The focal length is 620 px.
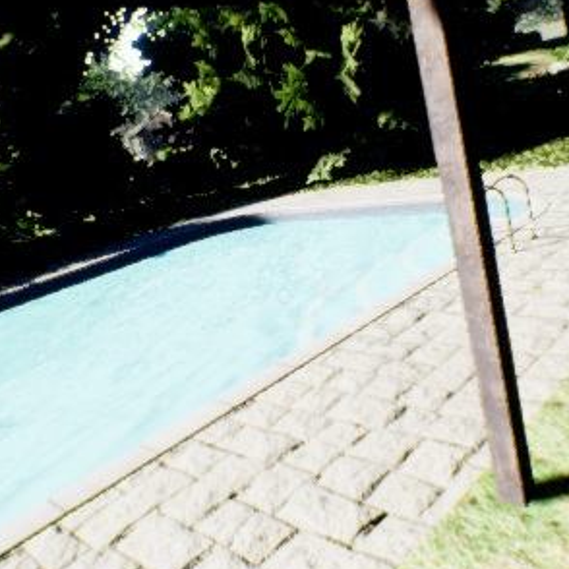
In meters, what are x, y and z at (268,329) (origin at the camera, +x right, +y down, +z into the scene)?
(-0.40, 0.98, 14.33)

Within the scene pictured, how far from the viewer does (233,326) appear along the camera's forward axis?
15.2m

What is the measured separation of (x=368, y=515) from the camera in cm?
393

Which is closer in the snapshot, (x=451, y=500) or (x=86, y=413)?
(x=451, y=500)

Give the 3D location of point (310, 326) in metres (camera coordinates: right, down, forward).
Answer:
(0.51, 0.81, 12.94)

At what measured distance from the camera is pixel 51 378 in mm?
14867

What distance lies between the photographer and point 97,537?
4.30 m

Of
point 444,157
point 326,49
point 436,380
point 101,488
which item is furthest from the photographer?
point 326,49

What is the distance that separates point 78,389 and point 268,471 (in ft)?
33.6

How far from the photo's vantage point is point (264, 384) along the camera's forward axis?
19.8 feet

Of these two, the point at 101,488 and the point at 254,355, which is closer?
the point at 101,488

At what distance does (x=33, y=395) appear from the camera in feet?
46.5

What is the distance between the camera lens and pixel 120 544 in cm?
417

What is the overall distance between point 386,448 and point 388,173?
16.5 m

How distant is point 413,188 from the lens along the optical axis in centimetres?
1597

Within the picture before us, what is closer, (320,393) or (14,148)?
(320,393)

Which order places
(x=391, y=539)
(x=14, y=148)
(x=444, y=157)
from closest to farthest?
(x=444, y=157) → (x=391, y=539) → (x=14, y=148)

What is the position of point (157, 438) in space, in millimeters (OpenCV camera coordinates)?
(-1093, 1289, 5405)

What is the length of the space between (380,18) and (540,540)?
17685 mm

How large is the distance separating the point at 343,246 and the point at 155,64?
34.6ft

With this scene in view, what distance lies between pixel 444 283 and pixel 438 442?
369 cm

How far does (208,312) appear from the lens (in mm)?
16667

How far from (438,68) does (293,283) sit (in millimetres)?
14111
